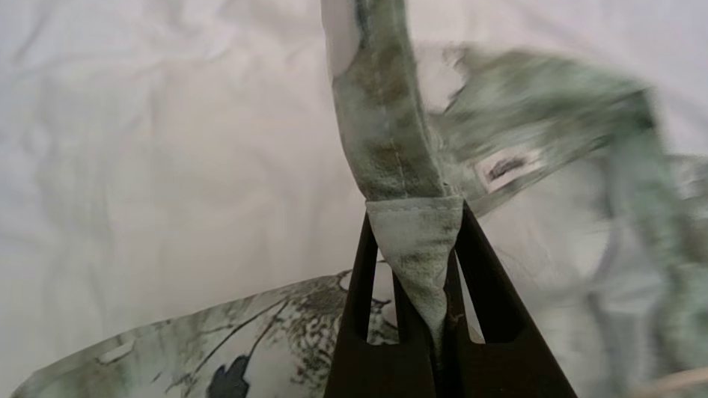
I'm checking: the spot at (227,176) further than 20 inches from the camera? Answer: nope
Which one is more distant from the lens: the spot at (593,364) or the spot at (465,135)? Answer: the spot at (465,135)
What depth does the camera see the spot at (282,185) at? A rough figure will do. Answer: 12 inches
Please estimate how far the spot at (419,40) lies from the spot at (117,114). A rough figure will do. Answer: 9 inches
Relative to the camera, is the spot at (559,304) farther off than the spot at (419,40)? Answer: nope
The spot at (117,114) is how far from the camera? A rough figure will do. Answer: 13 inches
